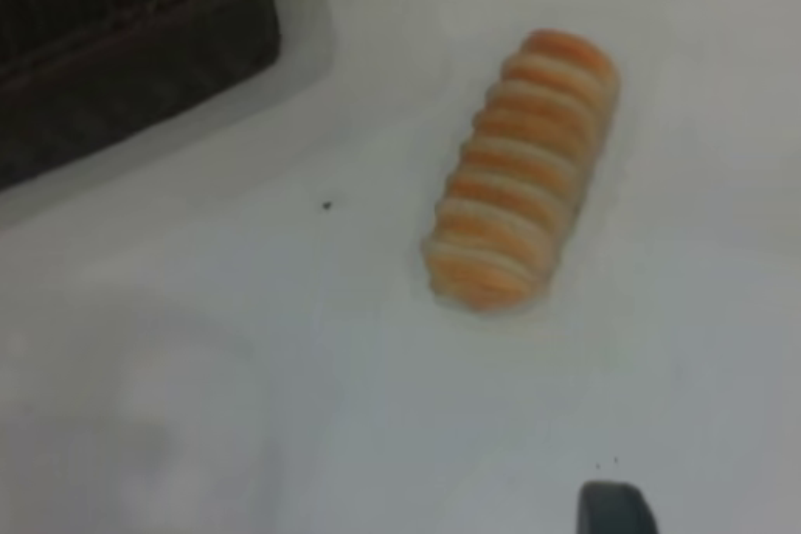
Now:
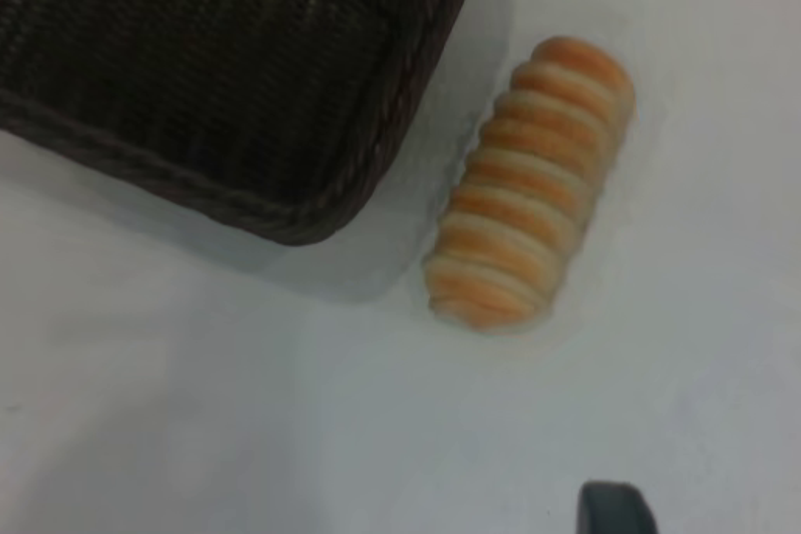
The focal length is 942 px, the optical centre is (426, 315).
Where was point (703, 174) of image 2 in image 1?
[688, 157]
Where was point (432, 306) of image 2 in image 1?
[432, 287]
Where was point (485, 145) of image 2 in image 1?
[478, 134]
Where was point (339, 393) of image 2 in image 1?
[345, 378]
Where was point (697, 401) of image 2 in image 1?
[690, 372]
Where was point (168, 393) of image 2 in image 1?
[179, 384]
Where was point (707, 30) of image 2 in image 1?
[686, 20]
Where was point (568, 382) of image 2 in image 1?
[566, 359]
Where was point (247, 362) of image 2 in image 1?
[255, 351]
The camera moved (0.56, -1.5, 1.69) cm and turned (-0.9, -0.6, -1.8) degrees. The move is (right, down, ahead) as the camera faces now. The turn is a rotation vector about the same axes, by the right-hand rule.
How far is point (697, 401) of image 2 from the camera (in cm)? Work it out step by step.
In image 1: (690, 372)
Lens distortion: small
Without the rotation = (690, 372) rotated by (0.9, 0.6, 1.8) degrees = (699, 366)
Disparity in y = 366 - 401 = -35 px
Pixels from centre = 366 - 315 = 51 px
Depth = (focal length * move down - pixels from centre * move ahead) / disparity = (942 * (-1.5) - 51 * 1.69) / (-35) = (-1413 - 86.19) / (-35) = -1499.19 / (-35) = 42.8 cm
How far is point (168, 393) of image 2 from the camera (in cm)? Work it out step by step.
In image 1: (179, 384)
Lens distortion: small
Without the rotation = (179, 384) rotated by (0.9, 0.6, 1.8) degrees = (188, 361)
Disparity in y = 361 - 393 = -32 px
Pixels from centre = 361 - 315 = 46 px
Depth = (focal length * move down - pixels from centre * move ahead) / disparity = (942 * (-1.5) - 46 * 1.69) / (-32) = (-1413 - 77.74) / (-32) = -1490.74 / (-32) = 46.6 cm
